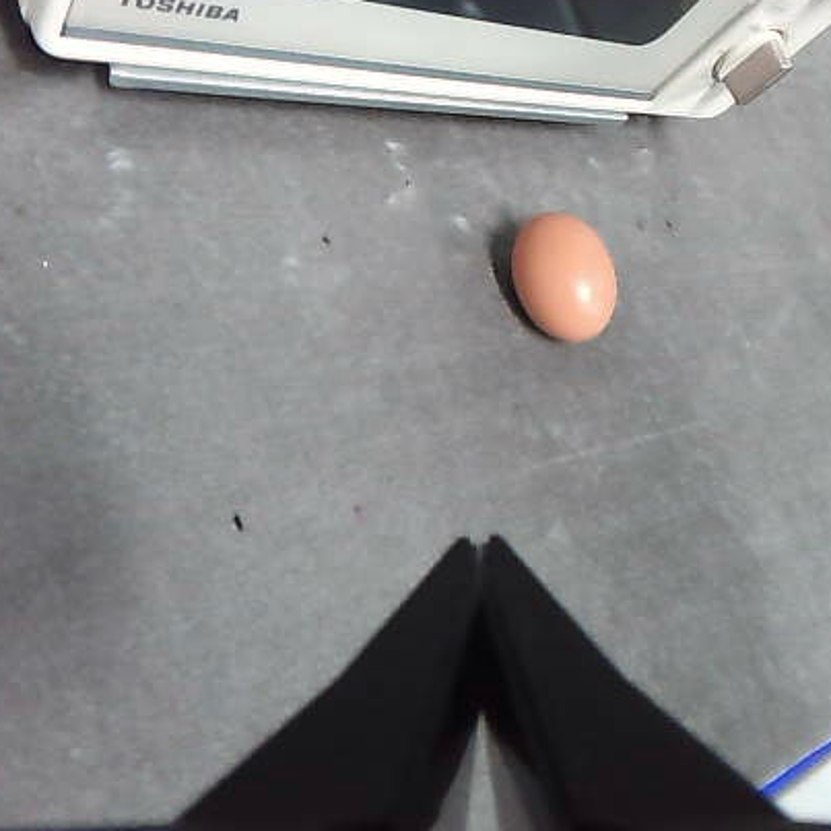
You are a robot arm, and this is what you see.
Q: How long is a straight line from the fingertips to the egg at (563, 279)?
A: About 28.6 cm
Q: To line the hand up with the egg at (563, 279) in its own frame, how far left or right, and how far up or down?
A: Right: 3.4 cm; down: 4.6 cm
